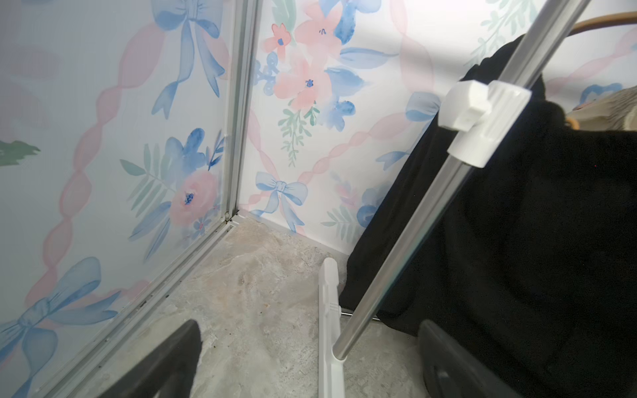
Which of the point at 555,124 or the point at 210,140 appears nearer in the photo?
the point at 555,124

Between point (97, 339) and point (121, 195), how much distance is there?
21.4 cm

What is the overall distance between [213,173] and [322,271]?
320mm

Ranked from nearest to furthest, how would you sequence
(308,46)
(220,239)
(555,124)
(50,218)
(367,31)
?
(555,124), (50,218), (367,31), (308,46), (220,239)

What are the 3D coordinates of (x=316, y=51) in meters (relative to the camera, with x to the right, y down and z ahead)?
(0.005, -0.270, 0.425)

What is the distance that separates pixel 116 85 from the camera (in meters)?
0.248

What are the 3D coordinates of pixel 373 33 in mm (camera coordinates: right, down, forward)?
(105, -281, 394)

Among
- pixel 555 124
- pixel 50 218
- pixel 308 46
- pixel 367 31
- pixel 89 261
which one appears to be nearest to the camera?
pixel 555 124

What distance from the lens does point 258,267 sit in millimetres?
479

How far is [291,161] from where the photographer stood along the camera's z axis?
0.539m

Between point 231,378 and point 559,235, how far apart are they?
41.2cm

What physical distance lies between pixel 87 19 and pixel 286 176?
0.394 meters

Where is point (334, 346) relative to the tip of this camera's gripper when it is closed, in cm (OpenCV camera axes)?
(3.1, 15.0, 23.5)

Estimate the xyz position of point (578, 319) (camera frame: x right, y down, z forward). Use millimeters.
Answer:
(218, 90, 183)

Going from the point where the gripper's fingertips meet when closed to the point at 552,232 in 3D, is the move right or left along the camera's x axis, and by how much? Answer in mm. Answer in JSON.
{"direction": "right", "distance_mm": 211}

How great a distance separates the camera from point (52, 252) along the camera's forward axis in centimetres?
25.0

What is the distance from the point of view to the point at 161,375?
0.229 feet

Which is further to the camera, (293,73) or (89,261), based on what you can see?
(293,73)

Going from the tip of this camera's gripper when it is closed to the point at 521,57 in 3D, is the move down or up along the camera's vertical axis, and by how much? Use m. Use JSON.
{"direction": "up", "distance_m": 0.136}

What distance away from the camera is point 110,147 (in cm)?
26.9

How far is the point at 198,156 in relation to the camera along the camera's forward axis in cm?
43.7

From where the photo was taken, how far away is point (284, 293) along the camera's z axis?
44.7 cm

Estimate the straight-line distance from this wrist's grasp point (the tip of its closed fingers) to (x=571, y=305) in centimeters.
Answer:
23.7

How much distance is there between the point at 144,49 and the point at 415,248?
36.8 centimetres

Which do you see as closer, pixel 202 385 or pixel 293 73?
pixel 202 385

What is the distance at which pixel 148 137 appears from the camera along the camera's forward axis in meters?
0.314

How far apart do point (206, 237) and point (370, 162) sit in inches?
16.30
